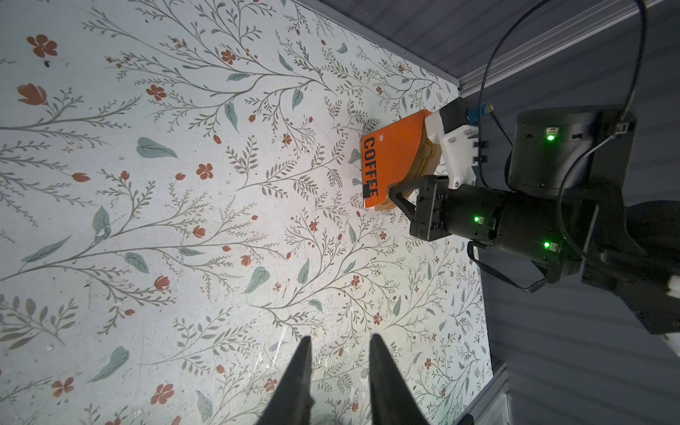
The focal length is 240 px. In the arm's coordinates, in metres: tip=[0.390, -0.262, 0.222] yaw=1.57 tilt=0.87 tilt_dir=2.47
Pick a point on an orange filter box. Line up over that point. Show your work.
Orange filter box: pixel (400, 155)
Spot straight below the gripper: (222, 292)
Offset right in the image ≈ 0.201 m
Offset up in the image ≈ 0.167 m
Image right, in the arm's axes = (cos(yaw), sin(yaw)) = (cos(1.57), sin(1.57)) = (0.001, 1.000)
Image up, in the arm's axes = (-sin(yaw), cos(yaw)) = (-1.000, 0.001)
Move = offset right × image right + offset up × image up = 0.201 × (0.001, 1.000) + 0.167 × (-1.000, 0.001) = (-0.167, 0.201) m
Goal = tip + move = (0.390, -0.262) + (-0.167, 0.201) = (0.223, -0.061) m
Distance to move = √((-0.167)² + 0.201²) = 0.261 m
Lined up already (within 0.02 m)? 0.261 ≥ 0.02, so no
